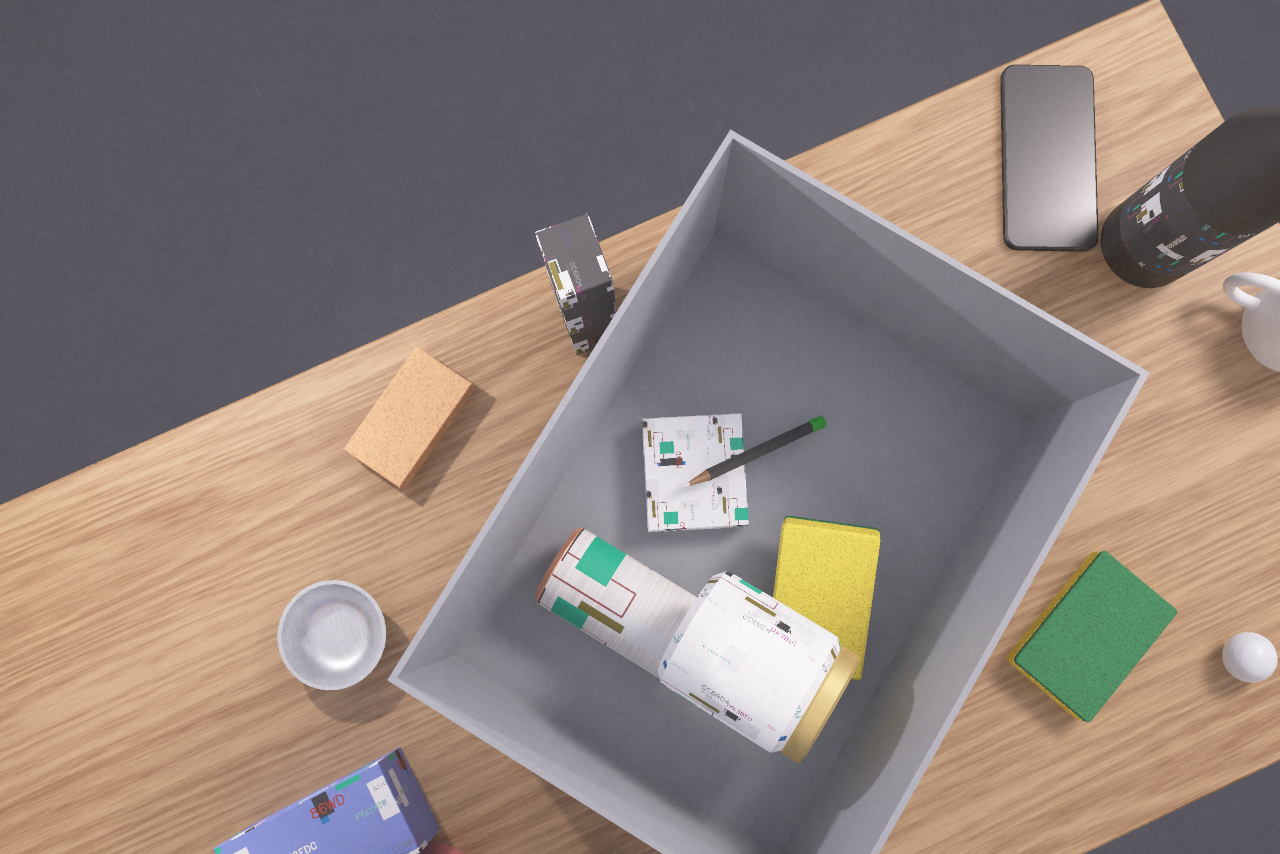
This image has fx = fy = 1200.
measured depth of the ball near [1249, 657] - 35.3 inches
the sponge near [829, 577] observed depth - 34.5 inches
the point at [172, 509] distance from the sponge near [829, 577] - 20.3 inches
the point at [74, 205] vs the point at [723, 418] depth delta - 33.5 inches
